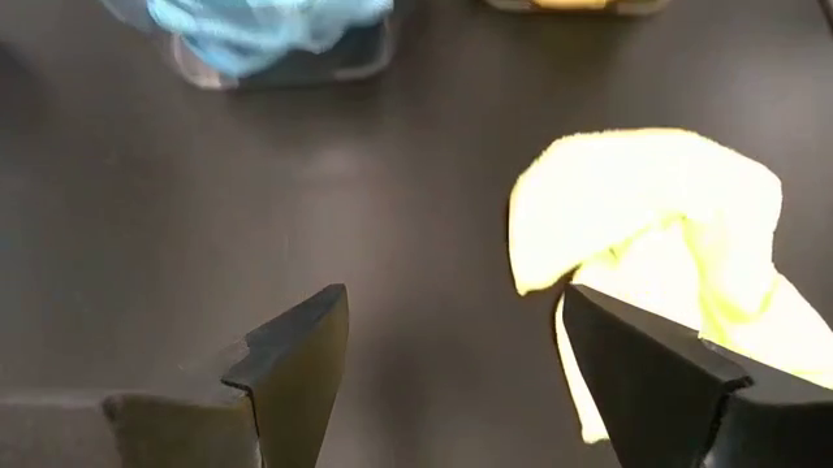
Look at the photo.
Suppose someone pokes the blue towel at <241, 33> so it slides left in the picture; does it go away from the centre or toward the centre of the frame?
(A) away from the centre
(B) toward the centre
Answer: (A)
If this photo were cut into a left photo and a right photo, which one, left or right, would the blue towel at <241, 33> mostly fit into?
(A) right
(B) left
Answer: (B)
